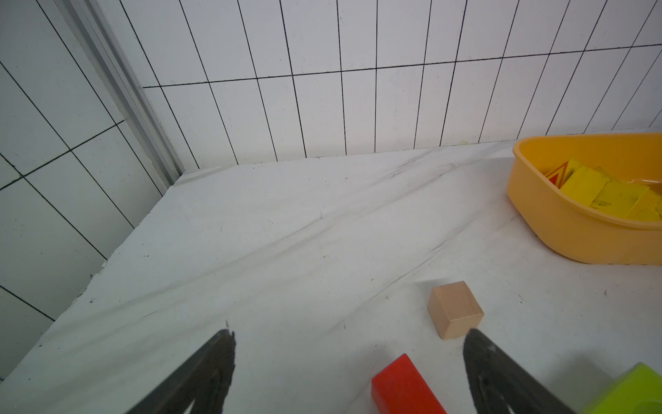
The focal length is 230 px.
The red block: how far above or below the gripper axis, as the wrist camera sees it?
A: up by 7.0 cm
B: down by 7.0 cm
B
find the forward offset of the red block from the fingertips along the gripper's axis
1.9 cm
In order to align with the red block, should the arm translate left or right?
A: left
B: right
B
